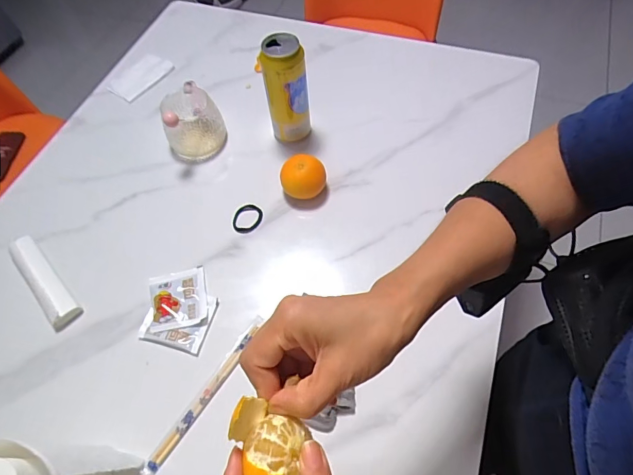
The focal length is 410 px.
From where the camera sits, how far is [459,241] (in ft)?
0.945

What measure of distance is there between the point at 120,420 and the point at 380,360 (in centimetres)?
39.3

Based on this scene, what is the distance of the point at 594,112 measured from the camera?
0.920ft

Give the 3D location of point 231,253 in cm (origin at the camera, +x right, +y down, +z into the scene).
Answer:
(-12.6, 2.3, 59.8)

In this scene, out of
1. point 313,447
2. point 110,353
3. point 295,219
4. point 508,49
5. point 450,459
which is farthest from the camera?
point 508,49

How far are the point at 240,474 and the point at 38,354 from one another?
446mm

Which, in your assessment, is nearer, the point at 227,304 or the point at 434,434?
the point at 434,434

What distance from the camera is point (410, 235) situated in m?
0.598

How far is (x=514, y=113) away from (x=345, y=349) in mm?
640

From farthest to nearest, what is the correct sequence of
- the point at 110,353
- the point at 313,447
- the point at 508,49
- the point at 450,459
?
the point at 508,49 → the point at 110,353 → the point at 450,459 → the point at 313,447

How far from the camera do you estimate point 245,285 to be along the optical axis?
0.574 meters

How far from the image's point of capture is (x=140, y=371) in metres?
0.521

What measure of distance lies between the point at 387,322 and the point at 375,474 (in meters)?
0.293

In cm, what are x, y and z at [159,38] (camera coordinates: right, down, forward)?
(-33.4, -42.4, 86.3)

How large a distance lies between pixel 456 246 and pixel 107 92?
2.525ft

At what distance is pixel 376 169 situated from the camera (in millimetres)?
650

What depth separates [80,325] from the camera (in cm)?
55.5

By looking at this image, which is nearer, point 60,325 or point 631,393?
point 631,393

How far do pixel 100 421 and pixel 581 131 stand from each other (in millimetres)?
572

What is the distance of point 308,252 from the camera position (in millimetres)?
596

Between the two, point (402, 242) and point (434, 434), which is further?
point (402, 242)

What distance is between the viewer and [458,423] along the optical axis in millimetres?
470

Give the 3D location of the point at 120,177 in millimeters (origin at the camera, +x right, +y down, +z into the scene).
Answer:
(-333, -101, 688)
